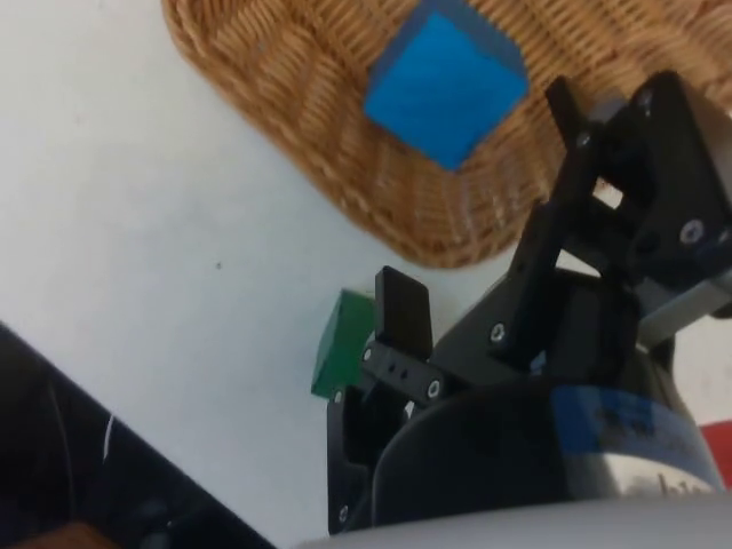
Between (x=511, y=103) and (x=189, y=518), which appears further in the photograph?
(x=189, y=518)

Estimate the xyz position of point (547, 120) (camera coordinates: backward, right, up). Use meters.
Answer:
(-0.330, 0.084, 0.079)

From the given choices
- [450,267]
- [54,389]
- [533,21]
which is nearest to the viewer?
[533,21]

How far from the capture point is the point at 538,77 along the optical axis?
327 mm

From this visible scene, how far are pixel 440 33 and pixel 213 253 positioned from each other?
21.6cm

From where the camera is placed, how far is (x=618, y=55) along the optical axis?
31.6 centimetres

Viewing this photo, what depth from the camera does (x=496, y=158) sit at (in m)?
0.35

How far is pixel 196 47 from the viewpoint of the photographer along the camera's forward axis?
0.28 metres

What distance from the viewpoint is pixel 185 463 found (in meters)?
0.56

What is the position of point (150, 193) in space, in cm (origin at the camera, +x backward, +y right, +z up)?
(-40.4, -12.6, 5.4)

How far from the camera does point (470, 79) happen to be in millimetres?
277

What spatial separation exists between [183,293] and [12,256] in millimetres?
108

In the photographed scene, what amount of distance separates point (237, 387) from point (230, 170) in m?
0.18

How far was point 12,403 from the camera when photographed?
1.15m

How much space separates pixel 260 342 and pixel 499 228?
20.4cm

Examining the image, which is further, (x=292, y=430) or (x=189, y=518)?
(x=189, y=518)

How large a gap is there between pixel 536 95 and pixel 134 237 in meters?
0.25

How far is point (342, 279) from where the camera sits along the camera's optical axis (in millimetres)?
432

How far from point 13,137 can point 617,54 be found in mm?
318

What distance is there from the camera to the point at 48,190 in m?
0.41

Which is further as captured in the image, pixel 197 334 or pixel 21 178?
pixel 197 334

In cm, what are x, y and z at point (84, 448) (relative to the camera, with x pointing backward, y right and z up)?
(-117.9, -47.8, -27.2)

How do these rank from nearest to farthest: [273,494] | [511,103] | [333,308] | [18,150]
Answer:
[511,103]
[18,150]
[333,308]
[273,494]
